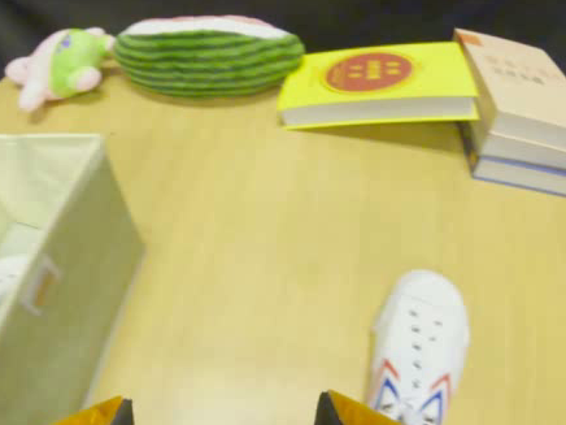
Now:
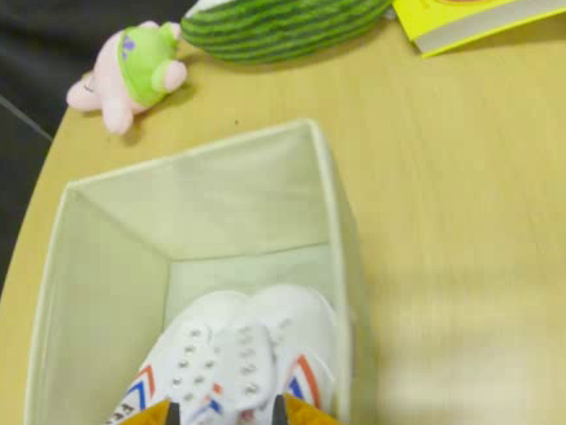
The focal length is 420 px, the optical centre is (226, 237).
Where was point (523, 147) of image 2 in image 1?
[313, 224]
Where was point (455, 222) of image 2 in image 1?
[208, 263]
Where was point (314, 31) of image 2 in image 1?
[203, 80]
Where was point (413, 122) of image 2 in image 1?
[232, 177]
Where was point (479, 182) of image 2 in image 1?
[251, 239]
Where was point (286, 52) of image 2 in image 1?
[178, 90]
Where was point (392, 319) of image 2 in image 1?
[118, 318]
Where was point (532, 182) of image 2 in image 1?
[300, 254]
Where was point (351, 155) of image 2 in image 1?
[166, 187]
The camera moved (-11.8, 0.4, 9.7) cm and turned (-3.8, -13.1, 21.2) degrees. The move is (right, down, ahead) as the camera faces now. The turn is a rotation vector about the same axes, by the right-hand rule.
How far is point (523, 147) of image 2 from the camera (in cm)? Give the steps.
In image 1: (313, 224)
Lens distortion: too large to triangulate
Estimated depth ≈ 33.0 cm
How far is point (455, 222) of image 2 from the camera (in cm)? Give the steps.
In image 1: (208, 263)
Lens distortion: too large to triangulate
Estimated depth ≈ 33.5 cm
